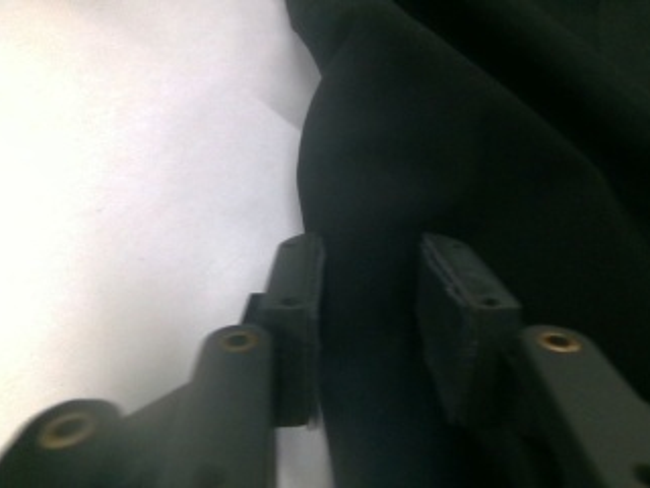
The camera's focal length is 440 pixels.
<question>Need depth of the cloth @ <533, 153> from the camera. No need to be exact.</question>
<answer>about 16 cm</answer>
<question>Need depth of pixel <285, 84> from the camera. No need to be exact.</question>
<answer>about 16 cm</answer>
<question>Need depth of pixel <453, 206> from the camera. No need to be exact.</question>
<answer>about 14 cm</answer>
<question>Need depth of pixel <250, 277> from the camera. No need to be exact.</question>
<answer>about 12 cm</answer>
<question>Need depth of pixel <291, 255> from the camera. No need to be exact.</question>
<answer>about 10 cm</answer>
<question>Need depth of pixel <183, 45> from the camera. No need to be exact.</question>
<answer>about 17 cm</answer>
